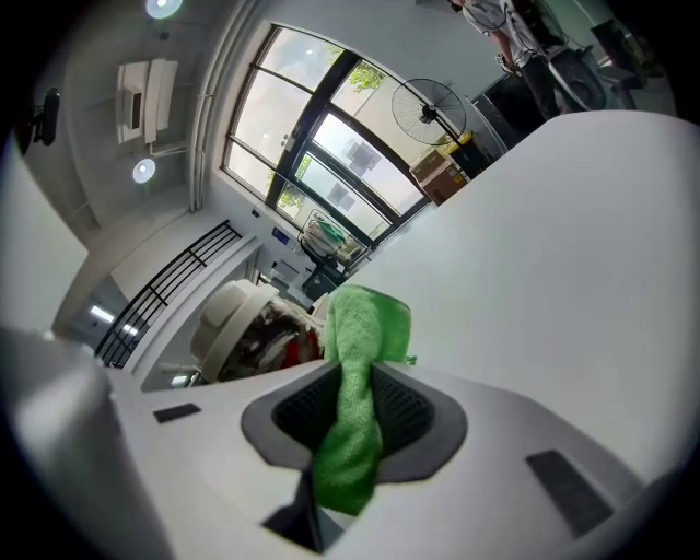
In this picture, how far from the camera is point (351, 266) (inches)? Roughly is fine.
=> Approximately 161 in
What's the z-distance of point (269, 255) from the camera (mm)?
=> Approximately 4275 mm
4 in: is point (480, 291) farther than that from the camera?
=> Yes
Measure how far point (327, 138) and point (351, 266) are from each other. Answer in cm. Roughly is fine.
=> Approximately 279 cm
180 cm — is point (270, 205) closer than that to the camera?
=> No
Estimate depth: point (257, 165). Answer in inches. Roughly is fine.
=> Approximately 114 in
